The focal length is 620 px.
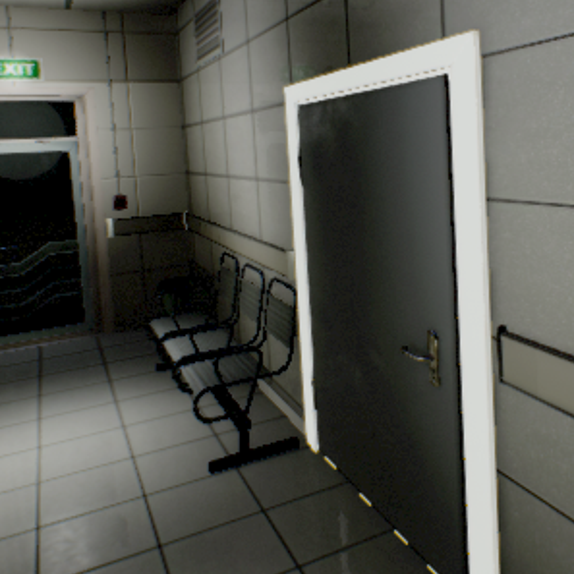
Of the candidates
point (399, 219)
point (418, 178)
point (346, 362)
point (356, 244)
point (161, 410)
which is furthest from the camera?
point (161, 410)

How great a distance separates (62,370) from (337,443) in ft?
10.6

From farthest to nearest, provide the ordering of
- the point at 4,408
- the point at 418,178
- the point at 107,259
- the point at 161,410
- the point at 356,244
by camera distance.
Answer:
the point at 107,259
the point at 4,408
the point at 161,410
the point at 356,244
the point at 418,178

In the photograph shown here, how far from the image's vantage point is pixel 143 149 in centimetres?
674

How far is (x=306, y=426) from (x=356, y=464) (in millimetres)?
718

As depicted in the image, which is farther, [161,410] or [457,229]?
[161,410]

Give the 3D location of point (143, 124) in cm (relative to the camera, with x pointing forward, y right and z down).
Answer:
(669, -146, -175)

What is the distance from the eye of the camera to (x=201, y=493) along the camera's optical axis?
3.68 metres

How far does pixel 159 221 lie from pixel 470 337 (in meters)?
5.18

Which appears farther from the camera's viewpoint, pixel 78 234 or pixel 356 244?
pixel 78 234

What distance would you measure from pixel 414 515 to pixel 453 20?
2096mm

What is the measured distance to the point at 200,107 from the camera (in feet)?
19.3

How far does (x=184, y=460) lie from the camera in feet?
13.3

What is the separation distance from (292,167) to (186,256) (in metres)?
3.63

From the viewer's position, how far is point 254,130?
441 centimetres

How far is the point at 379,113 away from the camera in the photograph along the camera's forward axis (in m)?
2.57

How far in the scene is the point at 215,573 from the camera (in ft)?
9.91

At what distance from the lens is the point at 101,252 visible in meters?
6.80

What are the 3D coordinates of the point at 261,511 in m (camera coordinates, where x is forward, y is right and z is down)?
(3.43, -0.09, 1.10)

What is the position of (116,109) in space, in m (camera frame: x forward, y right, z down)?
(6.58, -1.70, -1.88)

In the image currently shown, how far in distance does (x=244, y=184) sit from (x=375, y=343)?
2.27 metres

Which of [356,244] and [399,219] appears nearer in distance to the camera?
[399,219]

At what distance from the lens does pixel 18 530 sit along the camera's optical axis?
359 cm
